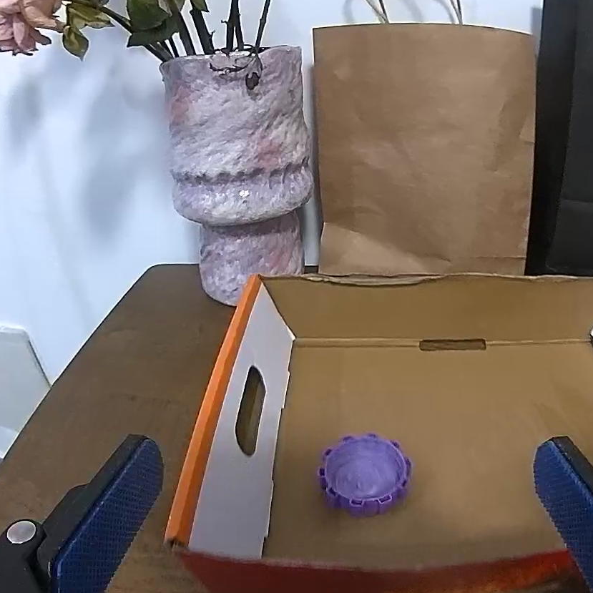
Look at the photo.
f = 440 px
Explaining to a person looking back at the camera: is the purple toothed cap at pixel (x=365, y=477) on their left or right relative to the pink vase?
Left
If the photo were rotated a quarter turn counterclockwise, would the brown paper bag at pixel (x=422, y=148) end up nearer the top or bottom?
Top
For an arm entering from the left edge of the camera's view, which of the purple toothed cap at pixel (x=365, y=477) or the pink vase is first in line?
The pink vase
